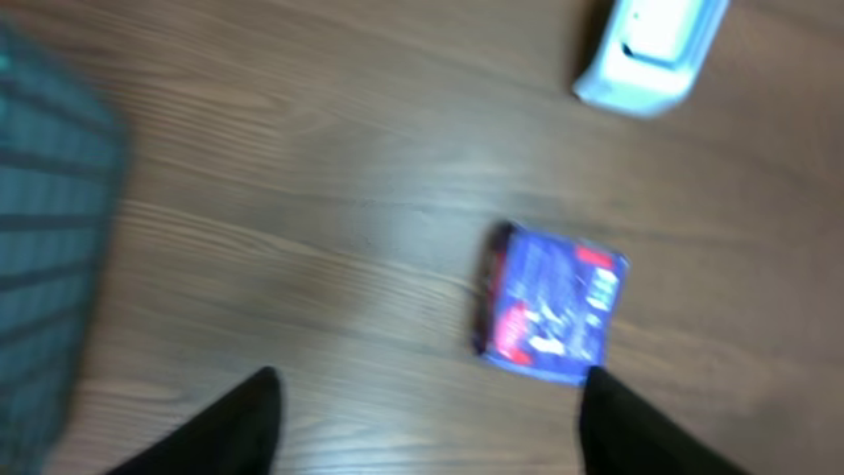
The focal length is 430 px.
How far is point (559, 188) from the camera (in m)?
0.440
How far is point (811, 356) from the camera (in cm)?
48.9
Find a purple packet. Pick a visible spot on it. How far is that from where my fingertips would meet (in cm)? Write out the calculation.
Where the fingertips would meet: at (420, 391), depth ≈ 9.5 cm
Purple packet: at (558, 275), depth ≈ 38.1 cm
Ahead = object depth - fingertip depth = 38.1 - 9.5 = 28.6 cm
Right of the fingertips ≈ 12.0 cm
Down from the fingertips ≈ -0.3 cm
Total distance = √(ahead² + right² + down²) = √(28.6² + 12.0² + (-0.3)²) = 31.0 cm
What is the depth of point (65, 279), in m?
0.295
